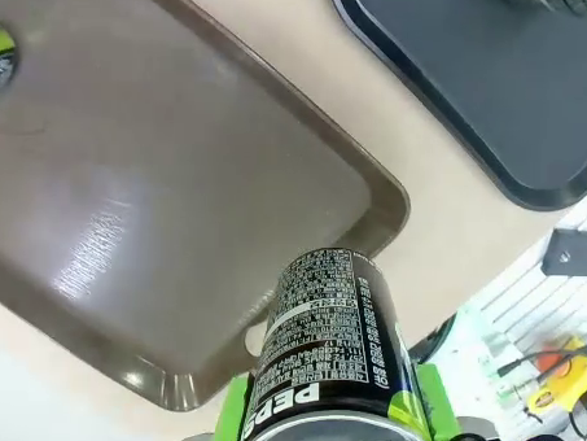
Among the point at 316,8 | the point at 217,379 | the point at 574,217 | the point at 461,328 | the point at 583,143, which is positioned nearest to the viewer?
the point at 316,8

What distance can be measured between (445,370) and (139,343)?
15.37 inches

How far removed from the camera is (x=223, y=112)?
0.982ft

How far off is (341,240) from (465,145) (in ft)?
0.37

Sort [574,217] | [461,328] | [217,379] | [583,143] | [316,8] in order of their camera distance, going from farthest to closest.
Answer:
1. [461,328]
2. [574,217]
3. [217,379]
4. [583,143]
5. [316,8]

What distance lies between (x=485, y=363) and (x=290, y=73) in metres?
0.47

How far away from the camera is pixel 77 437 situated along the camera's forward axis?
0.46 meters

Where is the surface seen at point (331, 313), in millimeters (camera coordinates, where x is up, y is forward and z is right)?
(-28, 142, 12)

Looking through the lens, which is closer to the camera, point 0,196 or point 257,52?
point 257,52

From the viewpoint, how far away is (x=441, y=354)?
22.70 inches

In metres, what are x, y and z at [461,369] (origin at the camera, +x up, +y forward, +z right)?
(-0.191, 0.565, 0.220)

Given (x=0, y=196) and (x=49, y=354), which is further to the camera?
(x=49, y=354)

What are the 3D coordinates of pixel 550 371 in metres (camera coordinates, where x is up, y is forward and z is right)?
(-0.209, 0.573, 0.365)

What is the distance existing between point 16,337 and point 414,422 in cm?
41.9

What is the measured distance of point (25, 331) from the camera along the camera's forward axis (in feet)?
1.26

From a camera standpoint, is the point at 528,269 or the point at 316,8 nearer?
the point at 316,8

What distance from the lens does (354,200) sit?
329mm

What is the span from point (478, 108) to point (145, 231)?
0.834 ft

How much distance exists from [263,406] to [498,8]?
0.28 m

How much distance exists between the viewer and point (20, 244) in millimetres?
341

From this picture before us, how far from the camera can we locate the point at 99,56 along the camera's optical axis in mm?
278

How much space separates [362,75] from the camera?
0.29m

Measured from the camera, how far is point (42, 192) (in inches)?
12.62
